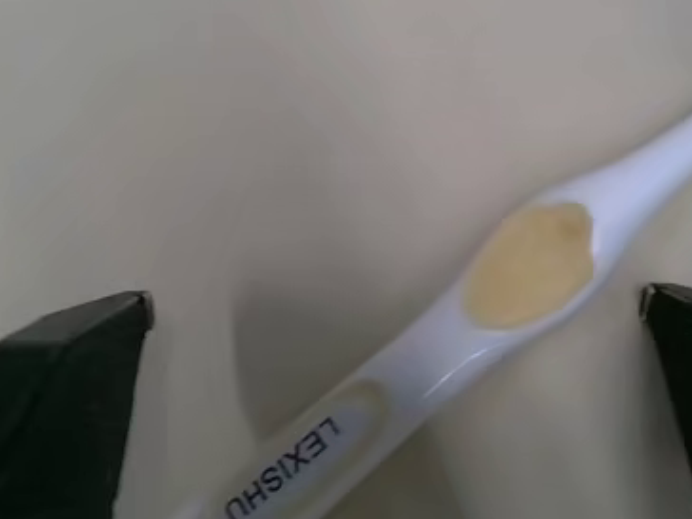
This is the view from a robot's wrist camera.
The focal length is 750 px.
<question>Length of the straight line joining the spot at pixel (375, 40) and the spot at pixel (215, 419)? Measure in inches.</question>
<answer>2.5 inches</answer>
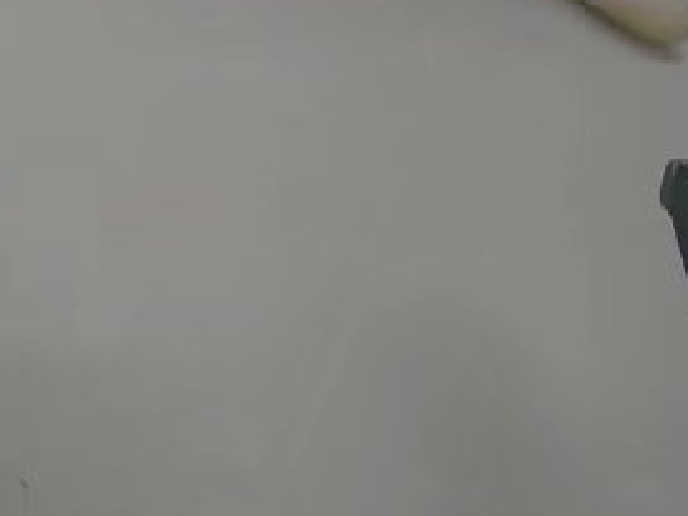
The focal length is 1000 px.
<question>Length of the straight line joining the spot at pixel (628, 76) and the spot at pixel (288, 502)? Measure in inches.</question>
<answer>5.0 inches</answer>
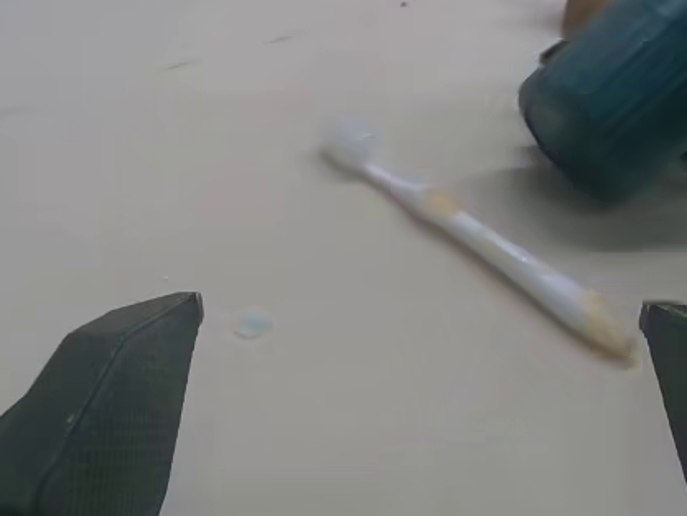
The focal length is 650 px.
<question>Length of the straight line joining the spot at pixel (407, 188) and the spot at pixel (661, 149)? Measure in inches.</question>
<answer>4.2 inches</answer>
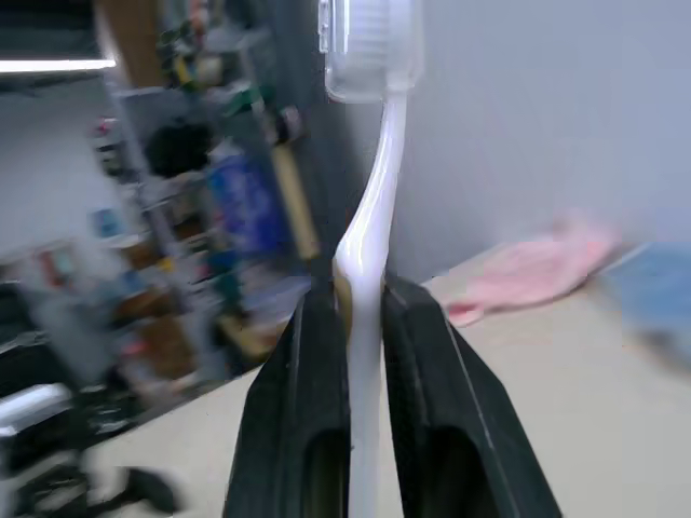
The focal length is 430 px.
<question>Length of the straight line joining the spot at pixel (465, 378) and the spot at pixel (356, 71)? Measure in inches.</question>
<answer>3.1 inches</answer>
